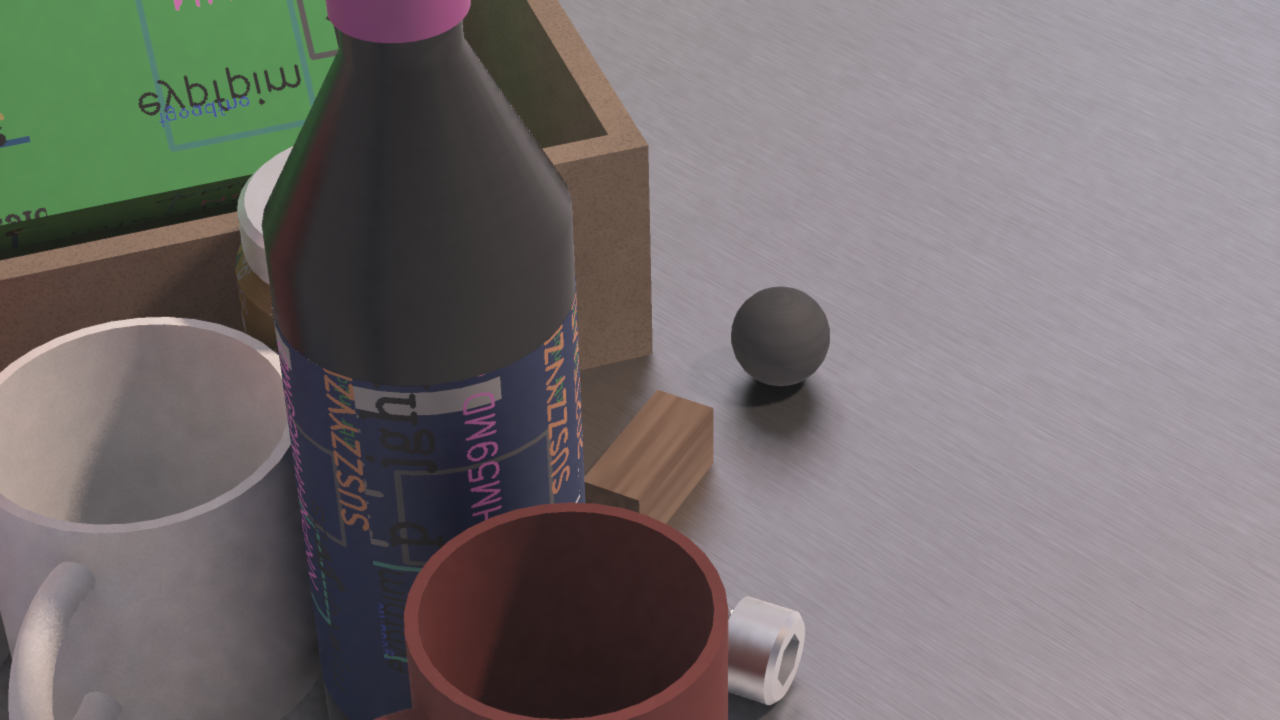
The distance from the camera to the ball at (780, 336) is 29 inches.
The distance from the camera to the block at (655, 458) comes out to 28 inches.
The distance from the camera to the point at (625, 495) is 27 inches.
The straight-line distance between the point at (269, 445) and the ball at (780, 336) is 6 inches.
